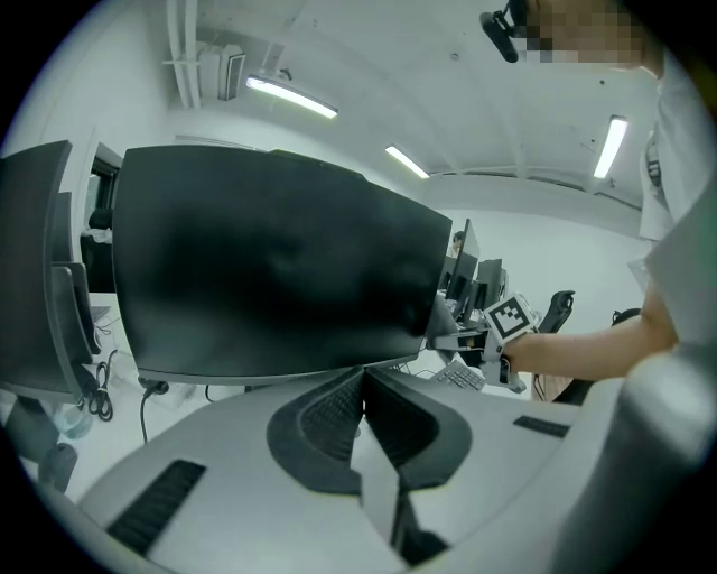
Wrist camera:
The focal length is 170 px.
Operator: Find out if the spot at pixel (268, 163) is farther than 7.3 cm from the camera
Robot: yes
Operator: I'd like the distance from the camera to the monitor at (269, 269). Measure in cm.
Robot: 19.2 cm
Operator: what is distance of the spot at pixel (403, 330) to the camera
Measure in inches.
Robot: 12.8 in
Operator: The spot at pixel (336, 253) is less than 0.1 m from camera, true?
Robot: no
